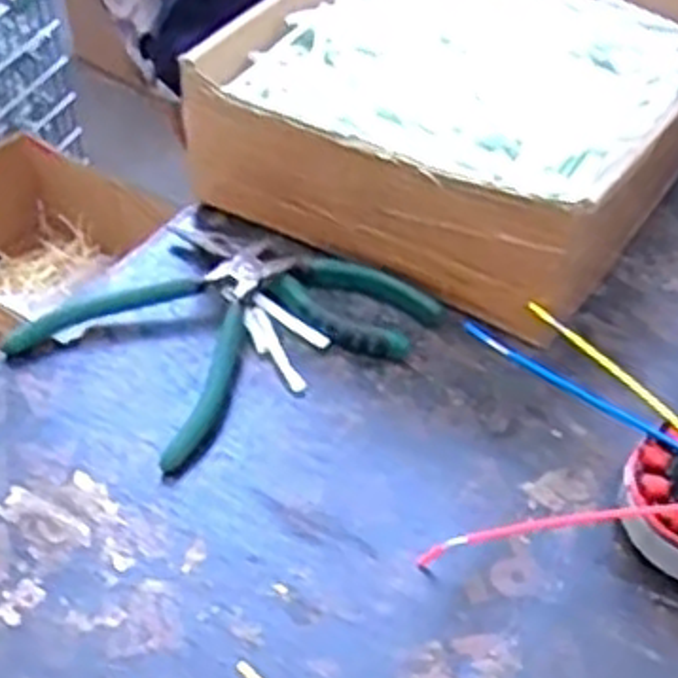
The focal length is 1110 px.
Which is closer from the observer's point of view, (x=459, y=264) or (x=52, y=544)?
(x=52, y=544)

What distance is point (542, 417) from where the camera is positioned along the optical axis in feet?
1.782

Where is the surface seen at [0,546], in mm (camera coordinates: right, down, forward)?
(-144, 89, 466)

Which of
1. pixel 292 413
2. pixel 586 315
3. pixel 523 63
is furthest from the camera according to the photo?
pixel 523 63

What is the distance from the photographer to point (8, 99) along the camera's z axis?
1.302m

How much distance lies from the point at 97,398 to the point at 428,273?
7.37 inches

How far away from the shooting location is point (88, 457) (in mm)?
507

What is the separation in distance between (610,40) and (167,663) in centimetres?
49.4

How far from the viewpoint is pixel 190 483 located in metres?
0.501

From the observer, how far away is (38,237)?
4.308ft

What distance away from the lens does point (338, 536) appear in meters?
0.483

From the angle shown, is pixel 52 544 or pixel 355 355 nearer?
pixel 52 544

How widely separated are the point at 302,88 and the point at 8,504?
0.284m

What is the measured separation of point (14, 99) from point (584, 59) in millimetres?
818

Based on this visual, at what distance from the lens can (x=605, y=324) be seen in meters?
0.600

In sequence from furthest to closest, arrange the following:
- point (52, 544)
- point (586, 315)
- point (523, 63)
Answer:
point (523, 63)
point (586, 315)
point (52, 544)

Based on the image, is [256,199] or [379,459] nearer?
[379,459]

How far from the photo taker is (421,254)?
59.3cm

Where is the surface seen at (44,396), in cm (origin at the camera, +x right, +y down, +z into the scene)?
(-14.3, 2.8, 53.5)

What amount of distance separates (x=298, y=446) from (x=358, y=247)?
5.67 inches

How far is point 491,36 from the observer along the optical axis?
686mm

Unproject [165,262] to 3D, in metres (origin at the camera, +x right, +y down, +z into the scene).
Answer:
(-0.097, -0.043, 0.618)

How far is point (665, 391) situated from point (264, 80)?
276mm
